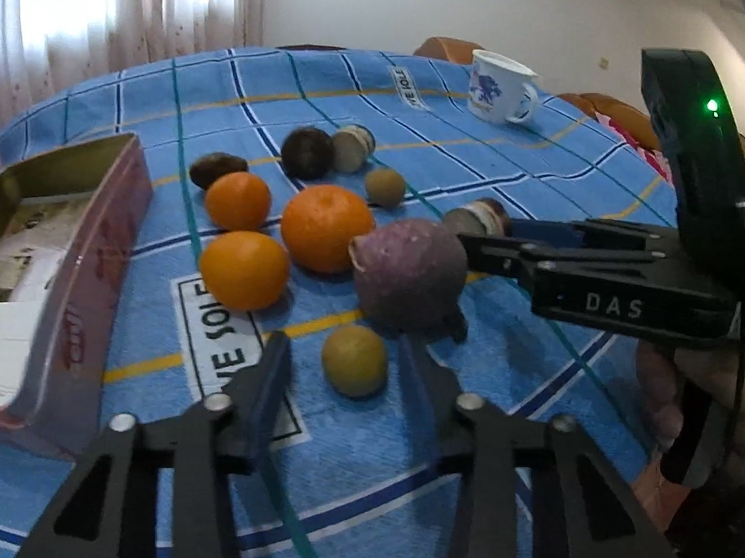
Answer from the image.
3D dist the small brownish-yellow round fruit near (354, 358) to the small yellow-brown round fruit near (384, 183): 5 inches
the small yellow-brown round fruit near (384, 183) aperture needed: 1 inch
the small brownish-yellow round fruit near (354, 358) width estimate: 1 inch
